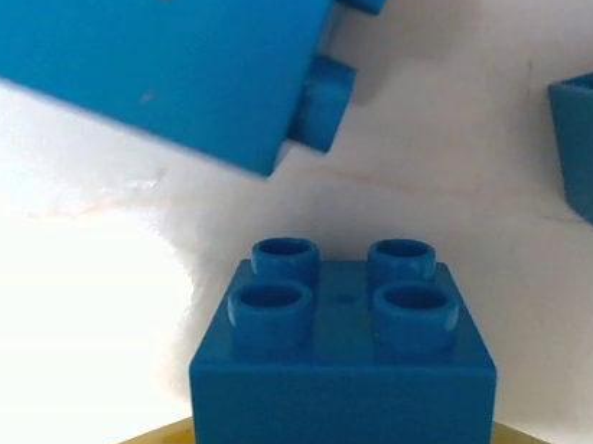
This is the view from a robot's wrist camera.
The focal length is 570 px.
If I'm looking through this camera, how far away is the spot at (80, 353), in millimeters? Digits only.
101
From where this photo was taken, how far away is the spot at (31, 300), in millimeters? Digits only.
99
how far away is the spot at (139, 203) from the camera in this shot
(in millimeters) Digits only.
92
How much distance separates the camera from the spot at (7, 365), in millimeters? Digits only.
104
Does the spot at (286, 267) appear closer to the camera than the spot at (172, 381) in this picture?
Yes.
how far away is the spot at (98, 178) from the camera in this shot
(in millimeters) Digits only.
91
